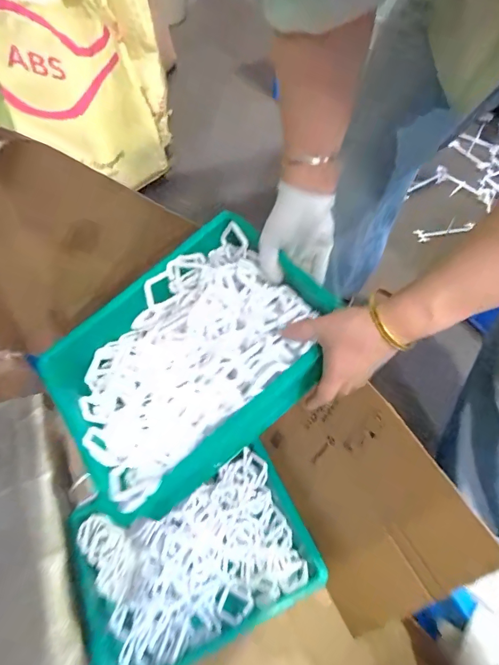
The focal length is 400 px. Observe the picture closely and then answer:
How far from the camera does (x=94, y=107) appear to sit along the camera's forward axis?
4.600 ft

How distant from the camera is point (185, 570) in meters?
0.63

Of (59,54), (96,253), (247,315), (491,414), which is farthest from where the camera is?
(59,54)

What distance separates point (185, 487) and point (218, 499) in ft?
0.85

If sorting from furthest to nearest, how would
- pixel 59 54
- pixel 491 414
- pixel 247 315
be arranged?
pixel 59 54 > pixel 491 414 > pixel 247 315

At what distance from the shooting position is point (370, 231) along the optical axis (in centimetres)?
66.2

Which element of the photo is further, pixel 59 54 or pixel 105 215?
pixel 59 54

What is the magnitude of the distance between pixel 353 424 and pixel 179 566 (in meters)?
0.36

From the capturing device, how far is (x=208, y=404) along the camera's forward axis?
1.547ft

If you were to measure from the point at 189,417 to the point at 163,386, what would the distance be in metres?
0.06

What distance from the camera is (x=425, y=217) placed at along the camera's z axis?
4.681 feet

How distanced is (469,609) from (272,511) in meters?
0.31

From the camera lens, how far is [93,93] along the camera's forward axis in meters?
1.45

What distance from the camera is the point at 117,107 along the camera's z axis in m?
1.40

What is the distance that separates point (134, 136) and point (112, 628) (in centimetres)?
141.0

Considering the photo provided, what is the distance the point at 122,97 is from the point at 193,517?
139.9 centimetres

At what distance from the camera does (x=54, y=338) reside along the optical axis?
0.70 m

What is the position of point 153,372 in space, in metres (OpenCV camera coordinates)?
(-0.124, 0.051, 0.517)

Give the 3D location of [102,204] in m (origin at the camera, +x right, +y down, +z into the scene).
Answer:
(-0.215, -0.187, 0.587)

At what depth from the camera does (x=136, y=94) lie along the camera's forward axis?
4.613ft

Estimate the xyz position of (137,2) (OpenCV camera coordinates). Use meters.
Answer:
(-0.390, -1.148, 1.392)

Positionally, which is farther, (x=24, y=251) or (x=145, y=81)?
(x=145, y=81)

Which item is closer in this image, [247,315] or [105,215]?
[247,315]
